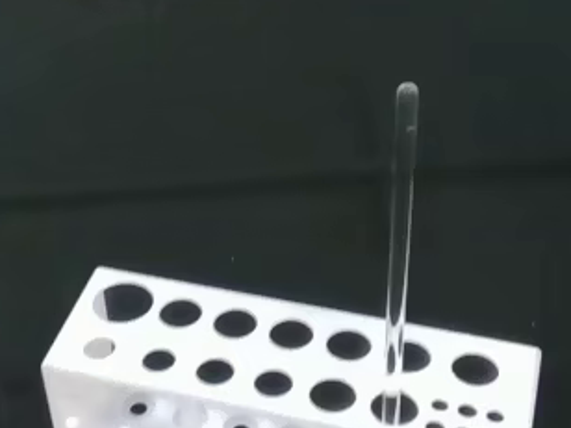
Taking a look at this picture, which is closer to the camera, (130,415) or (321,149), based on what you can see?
(130,415)

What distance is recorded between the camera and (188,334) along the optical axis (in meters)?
0.547

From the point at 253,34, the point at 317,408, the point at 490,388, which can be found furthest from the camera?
the point at 253,34

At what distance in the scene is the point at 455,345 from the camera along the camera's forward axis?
539mm

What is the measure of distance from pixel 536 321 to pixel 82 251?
0.936 ft

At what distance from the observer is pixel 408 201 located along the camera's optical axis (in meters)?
0.458

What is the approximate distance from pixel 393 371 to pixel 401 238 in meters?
0.075

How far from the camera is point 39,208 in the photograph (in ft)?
2.481

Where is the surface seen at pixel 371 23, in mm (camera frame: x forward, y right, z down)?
(933, 70, -157)

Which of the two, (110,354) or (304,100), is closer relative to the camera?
(110,354)

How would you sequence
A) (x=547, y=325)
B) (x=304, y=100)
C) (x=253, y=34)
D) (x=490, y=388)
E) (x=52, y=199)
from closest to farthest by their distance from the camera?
1. (x=490, y=388)
2. (x=547, y=325)
3. (x=52, y=199)
4. (x=304, y=100)
5. (x=253, y=34)

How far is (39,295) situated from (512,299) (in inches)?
11.33

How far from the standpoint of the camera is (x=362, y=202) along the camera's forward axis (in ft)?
2.486

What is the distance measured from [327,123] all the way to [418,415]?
1.167 ft

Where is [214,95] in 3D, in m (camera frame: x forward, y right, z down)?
(0.856, -0.054, -0.090)

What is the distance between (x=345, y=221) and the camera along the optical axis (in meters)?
0.745

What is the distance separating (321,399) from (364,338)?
0.037 m

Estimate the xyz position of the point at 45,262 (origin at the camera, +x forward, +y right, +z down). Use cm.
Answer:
(71.5, -15.3, 3.1)

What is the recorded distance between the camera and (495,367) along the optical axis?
0.533 m

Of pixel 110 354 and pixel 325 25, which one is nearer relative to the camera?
pixel 110 354

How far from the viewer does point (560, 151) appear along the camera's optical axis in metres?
0.800

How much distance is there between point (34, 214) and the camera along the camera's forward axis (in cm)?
75.1
